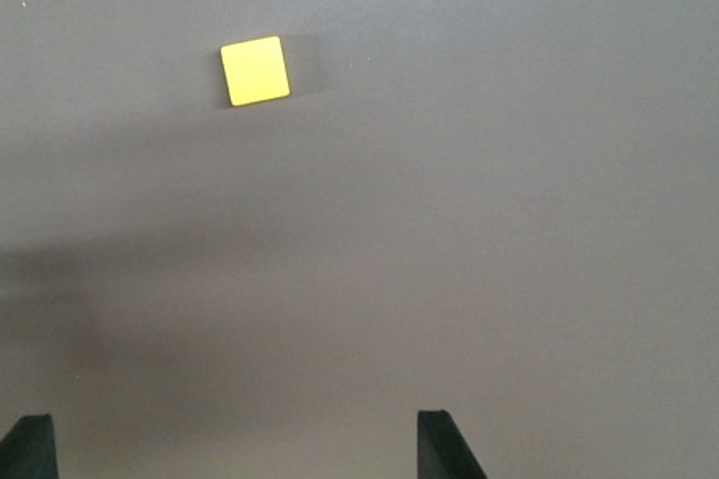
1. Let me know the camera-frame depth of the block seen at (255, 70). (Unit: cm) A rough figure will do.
52 cm
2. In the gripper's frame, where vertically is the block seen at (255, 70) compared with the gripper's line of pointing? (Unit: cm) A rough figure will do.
up by 12 cm
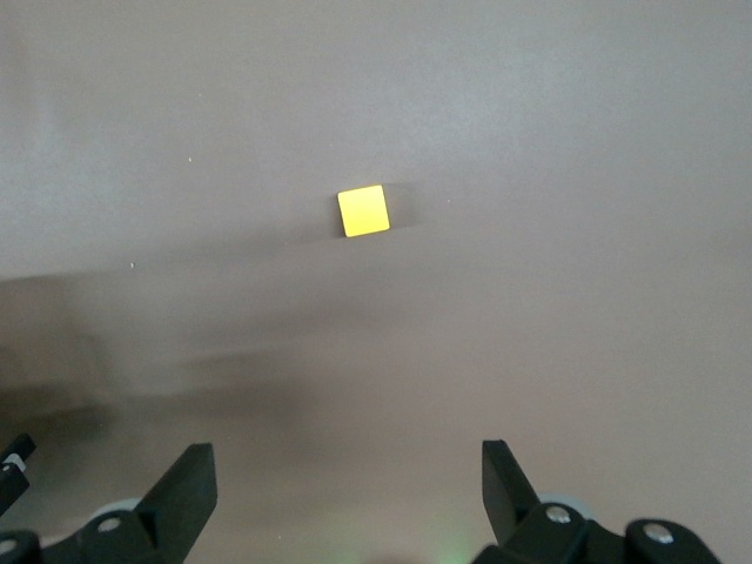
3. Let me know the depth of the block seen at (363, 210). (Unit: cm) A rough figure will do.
51 cm
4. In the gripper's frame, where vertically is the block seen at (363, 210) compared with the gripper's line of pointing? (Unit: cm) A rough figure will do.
up by 10 cm
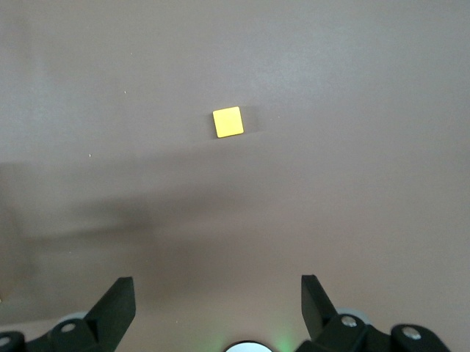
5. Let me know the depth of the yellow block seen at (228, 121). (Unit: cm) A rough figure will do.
54 cm
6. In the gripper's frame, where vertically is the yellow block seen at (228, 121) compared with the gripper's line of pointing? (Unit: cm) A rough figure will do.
up by 12 cm
